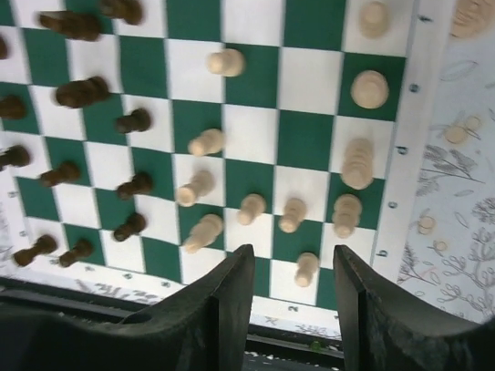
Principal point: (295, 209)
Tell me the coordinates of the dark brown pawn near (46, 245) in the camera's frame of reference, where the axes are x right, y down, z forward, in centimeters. (-21.4, 3.1, 30.2)
